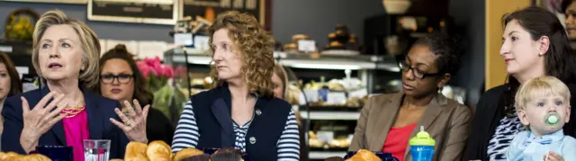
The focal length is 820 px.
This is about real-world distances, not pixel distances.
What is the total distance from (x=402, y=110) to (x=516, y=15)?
86 cm

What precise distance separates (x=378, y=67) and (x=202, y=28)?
1725mm

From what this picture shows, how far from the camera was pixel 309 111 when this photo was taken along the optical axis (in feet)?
22.2

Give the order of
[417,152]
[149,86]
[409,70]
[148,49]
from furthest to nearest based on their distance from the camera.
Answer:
1. [148,49]
2. [149,86]
3. [409,70]
4. [417,152]

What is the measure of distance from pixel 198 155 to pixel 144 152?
0.20 meters

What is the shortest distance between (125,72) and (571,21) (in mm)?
2521

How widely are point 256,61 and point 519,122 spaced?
1.08 metres

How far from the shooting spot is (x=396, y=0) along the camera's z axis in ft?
29.5

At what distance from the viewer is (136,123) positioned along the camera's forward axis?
9.57ft

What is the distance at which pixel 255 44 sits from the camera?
10.7ft

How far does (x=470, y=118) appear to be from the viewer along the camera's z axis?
382cm

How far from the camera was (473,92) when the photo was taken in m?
8.91

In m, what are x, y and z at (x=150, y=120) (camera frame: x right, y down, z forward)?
(-0.77, 0.23, 4.60)

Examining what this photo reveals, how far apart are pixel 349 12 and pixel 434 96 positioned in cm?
601

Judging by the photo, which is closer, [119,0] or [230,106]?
[230,106]

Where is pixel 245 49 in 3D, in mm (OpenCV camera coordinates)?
(-168, -120, 3201)

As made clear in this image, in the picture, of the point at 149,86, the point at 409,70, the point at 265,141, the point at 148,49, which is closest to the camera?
the point at 265,141

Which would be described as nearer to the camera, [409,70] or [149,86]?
[409,70]

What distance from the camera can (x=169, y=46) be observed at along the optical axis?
841cm

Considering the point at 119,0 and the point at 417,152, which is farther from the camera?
the point at 119,0

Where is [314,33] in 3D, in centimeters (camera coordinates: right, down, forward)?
(31, -55, 966)

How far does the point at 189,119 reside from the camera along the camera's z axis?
3201 mm

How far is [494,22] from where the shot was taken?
15.8ft
